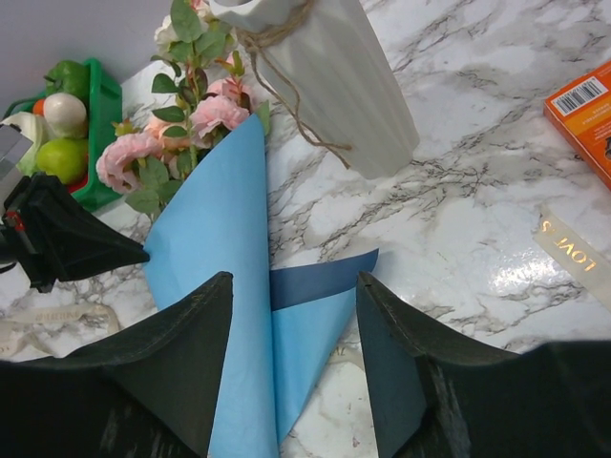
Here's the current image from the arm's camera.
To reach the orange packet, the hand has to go right.
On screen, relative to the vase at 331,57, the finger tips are lower.
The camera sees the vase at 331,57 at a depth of 9 inches.
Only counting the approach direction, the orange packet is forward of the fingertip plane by 7 inches.
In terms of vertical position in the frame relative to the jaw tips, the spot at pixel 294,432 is further down.
